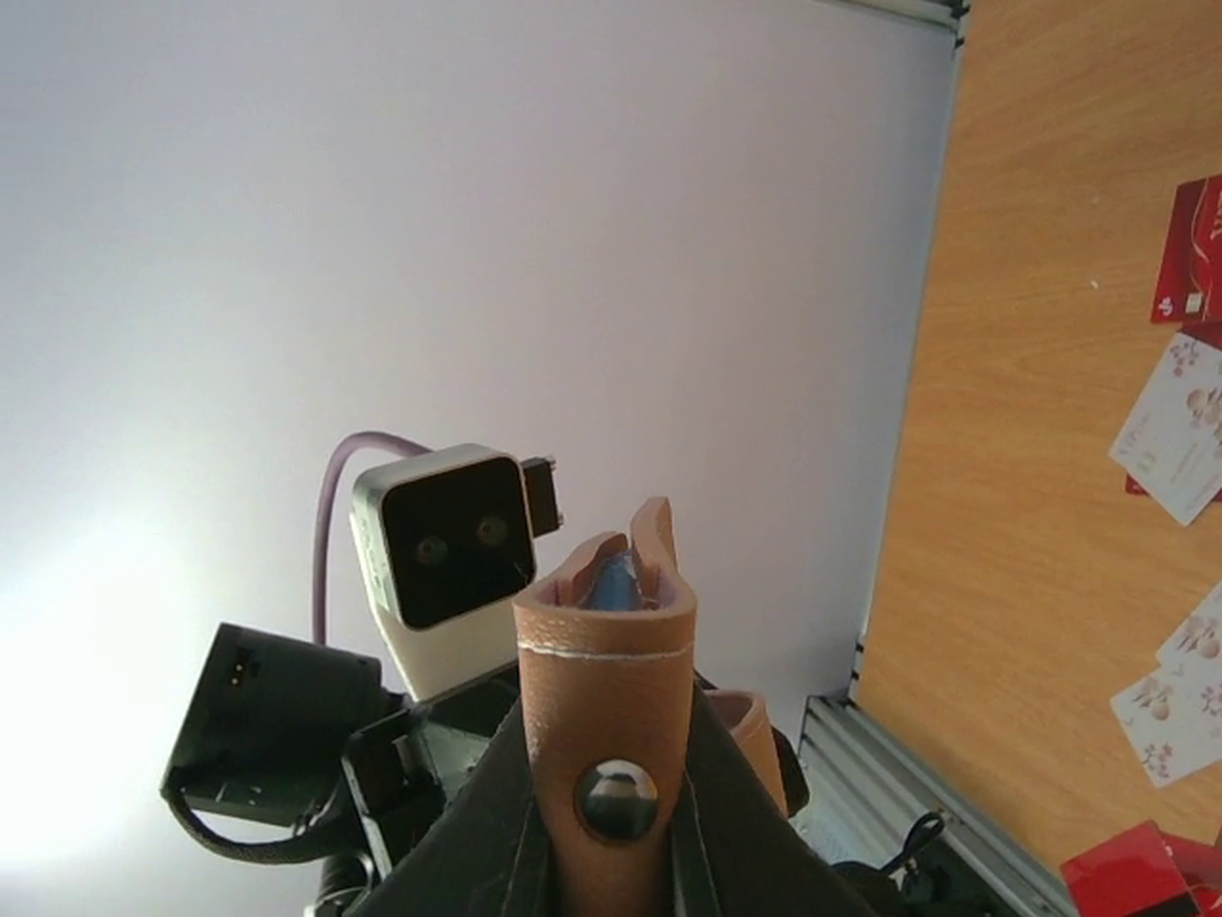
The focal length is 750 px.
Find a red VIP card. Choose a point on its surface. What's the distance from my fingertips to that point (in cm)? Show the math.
Where the fingertips would meet: at (610, 719), depth ≈ 9.5 cm
Red VIP card: at (1190, 277), depth ≈ 44.0 cm
Forward = object depth - fingertip depth = 44.0 - 9.5 = 34.5 cm
Right of the fingertips ≈ 34.6 cm
Down from the fingertips ≈ -13.8 cm
Total distance = √(forward² + right² + down²) = √(34.5² + 34.6² + (-13.8)²) = 50.8 cm
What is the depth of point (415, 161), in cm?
66.3
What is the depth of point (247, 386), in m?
0.65
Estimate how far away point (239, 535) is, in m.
0.67
